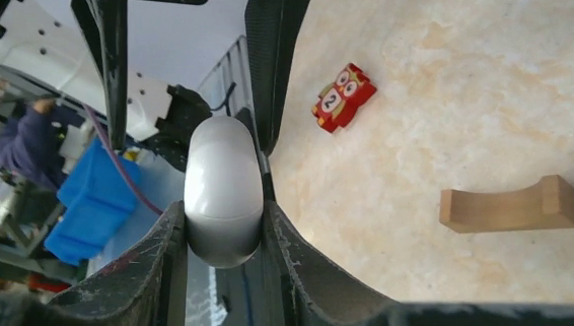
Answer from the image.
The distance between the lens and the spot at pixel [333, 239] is 16.9 in.
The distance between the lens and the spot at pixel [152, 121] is 19.3 in.
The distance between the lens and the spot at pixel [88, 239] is 35.3 in.
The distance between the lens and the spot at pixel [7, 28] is 15.1 in.
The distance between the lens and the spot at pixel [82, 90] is 17.7 in.
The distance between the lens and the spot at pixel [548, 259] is 11.2 in.
